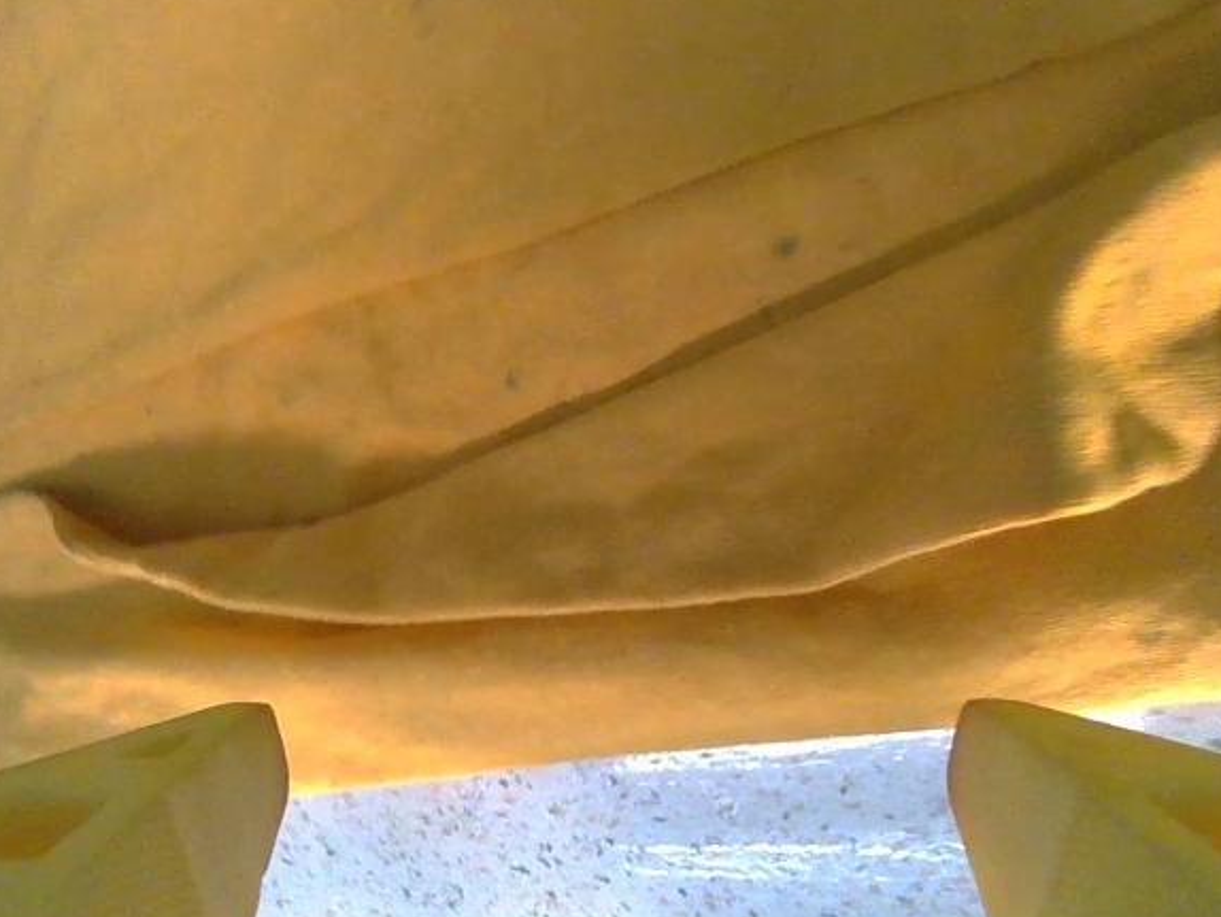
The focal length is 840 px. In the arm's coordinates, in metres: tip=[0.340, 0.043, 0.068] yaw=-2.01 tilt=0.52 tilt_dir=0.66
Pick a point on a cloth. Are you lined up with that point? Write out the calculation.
Cloth: pixel (511, 341)
Spot straight below the gripper: (741, 598)
Gap right in the picture ≈ -0.049 m
Gap up in the picture ≈ 0.037 m
Picture right, in the arm's axes = (cos(yaw), sin(yaw)) = (cos(-2.01), sin(-2.01)) = (-0.425, -0.905)
Picture up, in the arm's axes = (-sin(yaw), cos(yaw)) = (0.905, -0.425)
Move = gap right × picture right + gap up × picture up = -0.049 × (-0.425, -0.905) + 0.037 × (0.905, -0.425) = (0.054, 0.029) m
Target = tip + move = (0.340, 0.043) + (0.054, 0.029) = (0.394, 0.072) m
Length of the move = √(0.054² + 0.029²) = 0.061 m
Lined up (within 0.02 m)? 0.061 ≥ 0.02, so no
